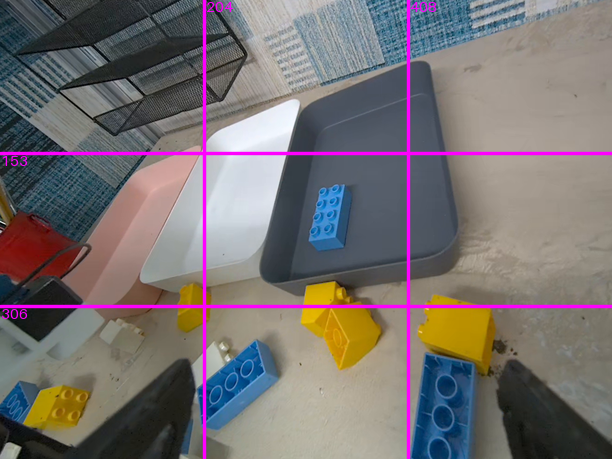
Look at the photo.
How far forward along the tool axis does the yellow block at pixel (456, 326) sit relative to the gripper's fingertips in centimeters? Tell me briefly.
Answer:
8.6 centimeters in the pointing direction.
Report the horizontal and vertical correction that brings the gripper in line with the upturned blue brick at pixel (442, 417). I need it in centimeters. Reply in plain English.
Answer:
6.0 centimeters to the right and 10.8 centimeters down, then it's aligned.
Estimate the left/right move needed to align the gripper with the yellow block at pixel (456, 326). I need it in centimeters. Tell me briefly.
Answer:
Should be 7.3 centimeters to the right.
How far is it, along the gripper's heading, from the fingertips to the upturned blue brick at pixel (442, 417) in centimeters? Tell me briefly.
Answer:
About 5.5 centimeters.
